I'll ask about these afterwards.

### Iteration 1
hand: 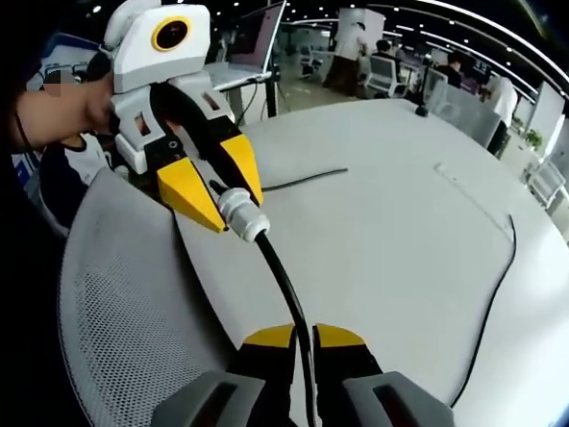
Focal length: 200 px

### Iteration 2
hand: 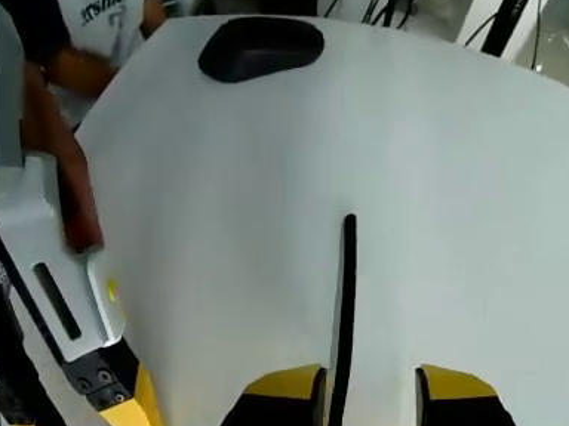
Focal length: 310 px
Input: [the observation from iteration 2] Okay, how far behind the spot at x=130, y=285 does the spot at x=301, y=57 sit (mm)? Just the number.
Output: 62
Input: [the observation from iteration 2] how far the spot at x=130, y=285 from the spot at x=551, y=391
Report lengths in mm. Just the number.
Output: 248
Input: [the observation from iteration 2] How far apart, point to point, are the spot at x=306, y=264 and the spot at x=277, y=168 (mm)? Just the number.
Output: 63
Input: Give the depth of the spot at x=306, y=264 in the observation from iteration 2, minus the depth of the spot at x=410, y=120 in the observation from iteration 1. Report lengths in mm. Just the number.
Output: -483
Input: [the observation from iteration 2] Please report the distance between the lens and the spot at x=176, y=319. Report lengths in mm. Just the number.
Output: 149
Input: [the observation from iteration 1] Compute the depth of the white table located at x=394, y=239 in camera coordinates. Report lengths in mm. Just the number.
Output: 289
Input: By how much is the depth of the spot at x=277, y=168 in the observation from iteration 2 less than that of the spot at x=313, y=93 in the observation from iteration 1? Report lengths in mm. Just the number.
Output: 2800
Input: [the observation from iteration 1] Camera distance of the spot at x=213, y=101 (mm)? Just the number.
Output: 139
